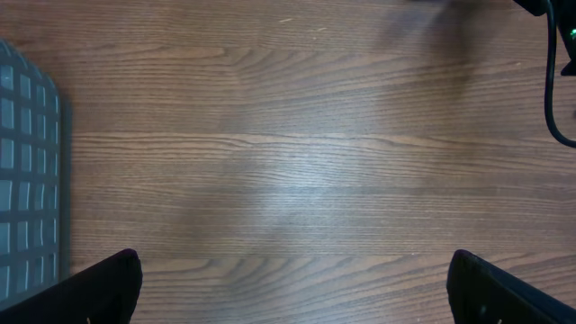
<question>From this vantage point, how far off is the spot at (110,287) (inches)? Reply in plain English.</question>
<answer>The z-distance from the camera to the spot at (110,287) is 3.2 in.</answer>
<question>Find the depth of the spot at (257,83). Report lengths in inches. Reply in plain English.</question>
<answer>The spot at (257,83) is at a depth of 16.0 in.</answer>
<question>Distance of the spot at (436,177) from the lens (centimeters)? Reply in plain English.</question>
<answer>The camera sees the spot at (436,177) at a depth of 40.7 cm.</answer>
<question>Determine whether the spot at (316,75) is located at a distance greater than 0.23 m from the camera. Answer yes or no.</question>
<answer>yes</answer>
